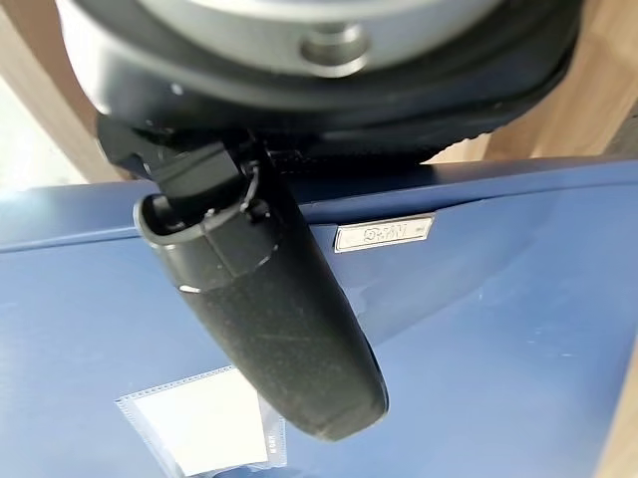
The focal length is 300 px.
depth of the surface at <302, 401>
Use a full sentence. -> The z-distance from the camera to the surface at <302, 401> is 0.077m.
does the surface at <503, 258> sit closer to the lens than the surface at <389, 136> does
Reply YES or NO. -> NO
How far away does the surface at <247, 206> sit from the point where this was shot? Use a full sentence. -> The camera sees the surface at <247, 206> at a depth of 0.055m.
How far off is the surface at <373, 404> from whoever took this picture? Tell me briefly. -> The surface at <373, 404> appears at a camera distance of 0.081m.
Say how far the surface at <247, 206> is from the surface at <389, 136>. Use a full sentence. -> The estimated distance from the surface at <389, 136> to the surface at <247, 206> is 0.032m.
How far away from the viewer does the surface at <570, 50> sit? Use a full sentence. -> The camera's distance to the surface at <570, 50> comes out to 0.055m.
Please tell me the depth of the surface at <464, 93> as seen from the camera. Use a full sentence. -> Relative to the camera, the surface at <464, 93> sits at a depth of 0.052m.
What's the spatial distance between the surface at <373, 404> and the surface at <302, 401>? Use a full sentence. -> The estimated distance from the surface at <302, 401> to the surface at <373, 404> is 0.020m.
